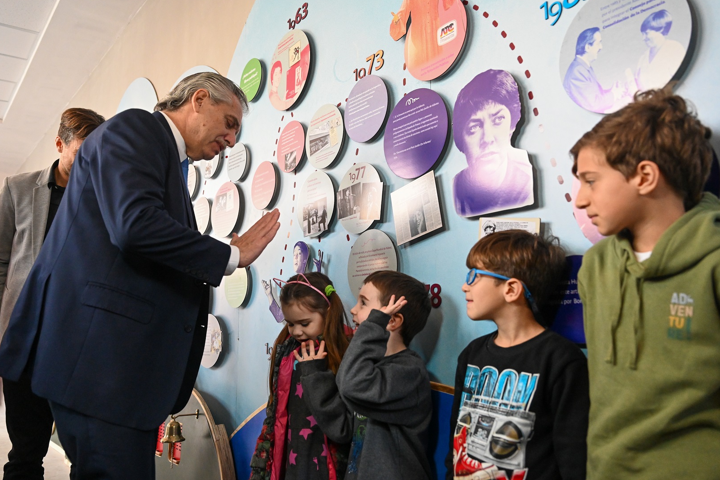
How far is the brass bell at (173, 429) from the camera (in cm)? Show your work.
Edge pixels: (173, 416), (173, 443)
Real span ≈ 10.3 cm
Span in pixels = 443 - 416 = 27 px
Focal length ≈ 550 px
Depth = focal length * real span / span in pixels = 550 * 10.3 / 27 = 209.8 cm
